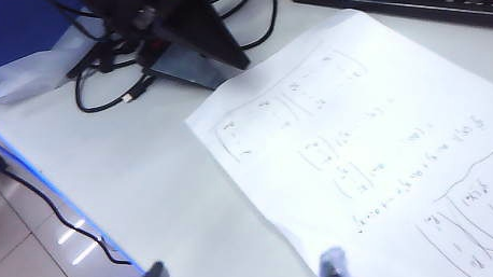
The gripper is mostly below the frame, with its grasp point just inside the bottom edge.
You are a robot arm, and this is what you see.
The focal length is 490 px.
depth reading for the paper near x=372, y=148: 39.0 cm
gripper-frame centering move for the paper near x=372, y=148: 7.1 cm to the right, 17.1 cm down
